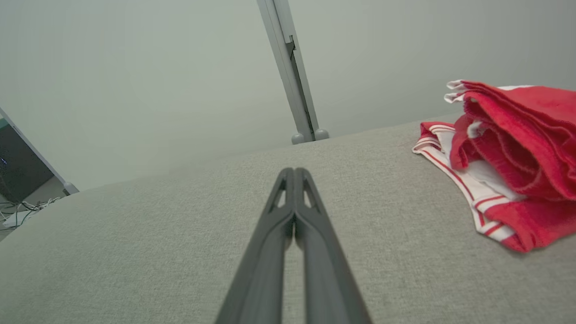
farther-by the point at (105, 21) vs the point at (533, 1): 6.1 inches
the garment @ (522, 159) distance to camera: 7.5 inches
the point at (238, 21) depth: 22.7 inches
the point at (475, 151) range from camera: 9.5 inches
